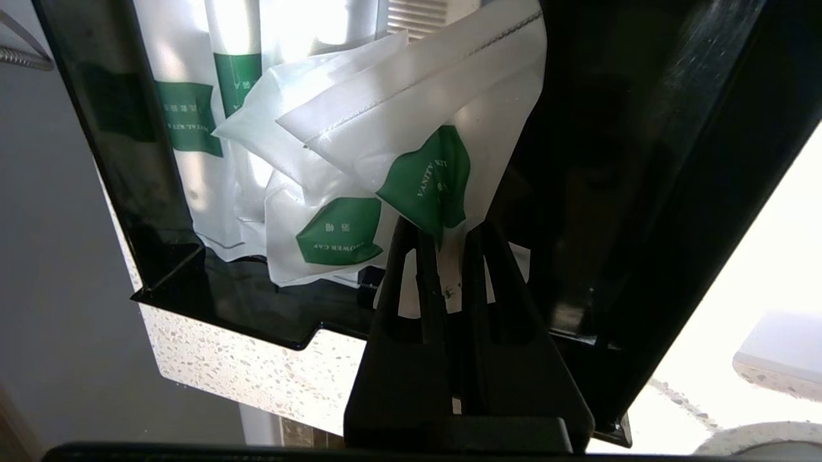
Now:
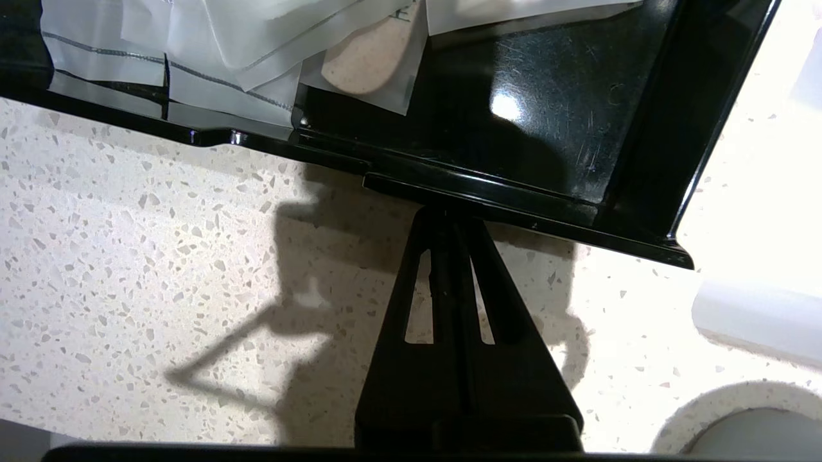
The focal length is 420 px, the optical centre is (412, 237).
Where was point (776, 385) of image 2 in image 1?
[819, 426]
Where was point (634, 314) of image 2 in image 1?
[672, 362]
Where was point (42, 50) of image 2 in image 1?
[179, 179]
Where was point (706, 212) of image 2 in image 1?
[748, 287]
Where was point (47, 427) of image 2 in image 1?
[232, 399]
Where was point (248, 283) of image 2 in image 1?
hidden
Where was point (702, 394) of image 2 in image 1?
[741, 426]
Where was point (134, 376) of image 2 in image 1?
[279, 375]
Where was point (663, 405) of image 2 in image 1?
[701, 429]
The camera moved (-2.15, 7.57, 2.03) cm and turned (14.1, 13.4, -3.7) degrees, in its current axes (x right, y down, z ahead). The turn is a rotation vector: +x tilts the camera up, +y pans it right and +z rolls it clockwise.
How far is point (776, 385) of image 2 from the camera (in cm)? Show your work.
In image 1: (819, 426)
Lens distortion: small
Corrected for the turn = (819, 426) rotated by (-14.1, -13.4, 3.7) degrees = (688, 542)
Disparity in y = 542 - 385 = 157 px
Pixels from centre = 542 - 237 = 305 px
Depth = (focal length * move down - pixels from centre * move ahead) / disparity = (420 * 7.57 - 305 * 2.03) / 157 = (3179.4 - 619.15) / 157 = 2560.25 / 157 = 16.3 cm
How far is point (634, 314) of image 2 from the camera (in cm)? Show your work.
In image 1: (672, 362)
Lens distortion: small
Corrected for the turn = (672, 362) rotated by (-14.1, -13.4, 3.7) degrees = (560, 479)
Disparity in y = 479 - 314 = 165 px
Pixels from centre = 479 - 237 = 242 px
Depth = (focal length * move down - pixels from centre * move ahead) / disparity = (420 * 7.57 - 242 * 2.03) / 165 = (3179.4 - 491.26) / 165 = 2688.14 / 165 = 16.3 cm
